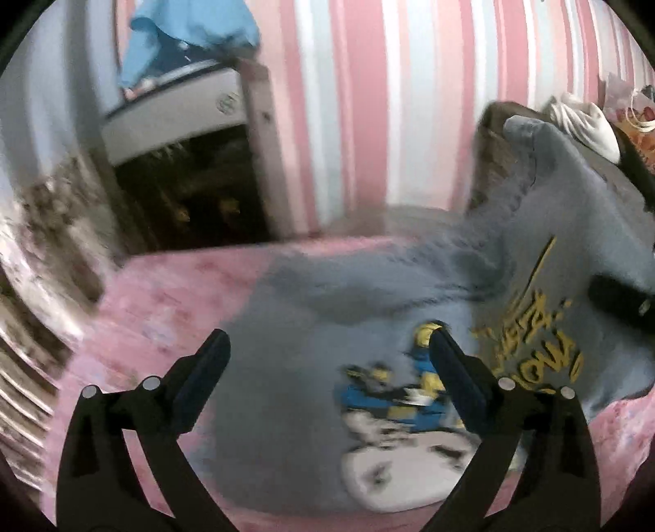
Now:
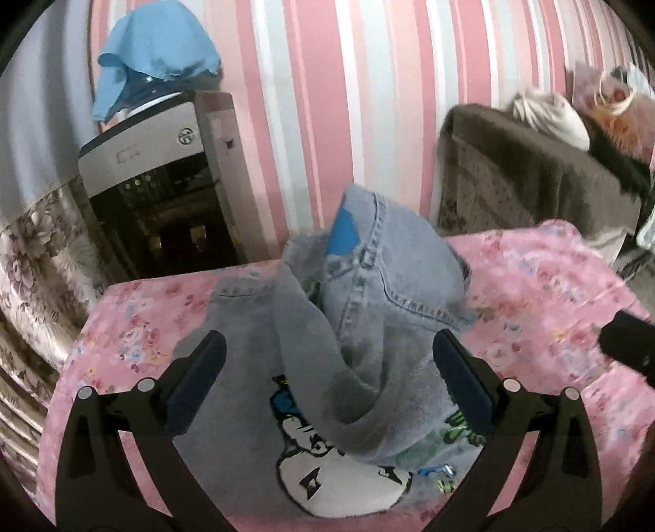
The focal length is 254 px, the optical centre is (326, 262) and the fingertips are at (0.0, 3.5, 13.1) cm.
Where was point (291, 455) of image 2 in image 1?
[353, 449]
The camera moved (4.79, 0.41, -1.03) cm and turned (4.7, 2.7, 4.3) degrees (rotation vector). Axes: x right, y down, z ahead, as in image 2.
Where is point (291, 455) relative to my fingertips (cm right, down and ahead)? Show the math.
Same point in image 1: (353, 449)
Lens distortion: too large to triangulate
Depth ≈ 14.4 cm
Right of the camera ≈ -2.6 cm
Down from the camera ≈ 14.1 cm
Offset = (right, down, depth) - fingertips = (-2.6, 14.1, 14.4) - (0.0, 3.5, 13.1) = (-2.6, 10.6, 1.3) cm
Would the fingertips close on that exact spot? no
